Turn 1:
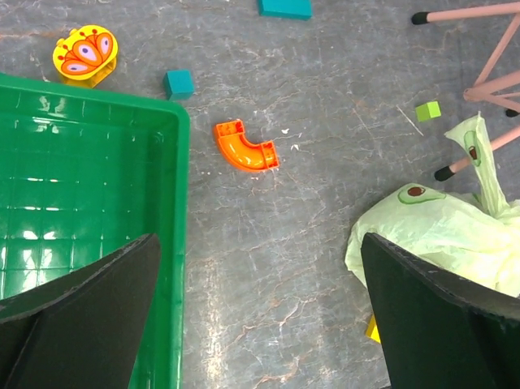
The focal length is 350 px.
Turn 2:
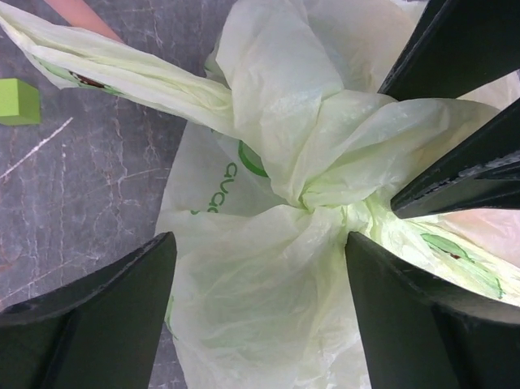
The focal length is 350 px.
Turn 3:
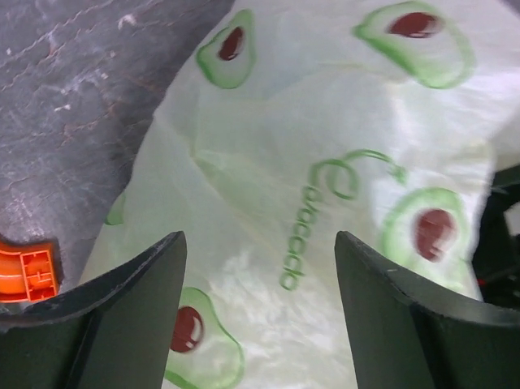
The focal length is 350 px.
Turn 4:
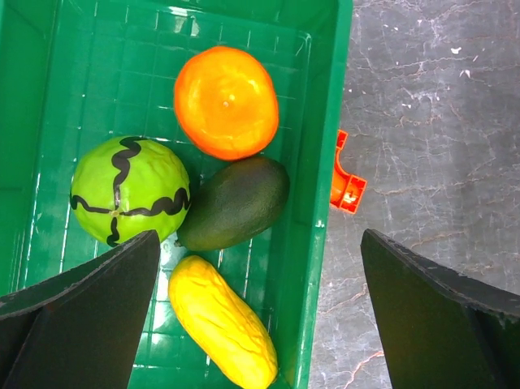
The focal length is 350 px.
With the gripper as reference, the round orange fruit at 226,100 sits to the left.
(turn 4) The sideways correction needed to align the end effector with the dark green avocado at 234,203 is 0.020m to the left.
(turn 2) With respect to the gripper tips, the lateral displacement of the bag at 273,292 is 0.005m to the right.
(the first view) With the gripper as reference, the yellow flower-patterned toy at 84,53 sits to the left.
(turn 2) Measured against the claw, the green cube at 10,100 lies left.
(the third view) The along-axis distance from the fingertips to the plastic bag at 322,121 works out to 0.038m.
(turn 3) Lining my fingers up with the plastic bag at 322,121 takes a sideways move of 0.026m to the right.
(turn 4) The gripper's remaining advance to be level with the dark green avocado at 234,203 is 0.076m.
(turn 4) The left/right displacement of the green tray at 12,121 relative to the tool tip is 0.177m to the left.
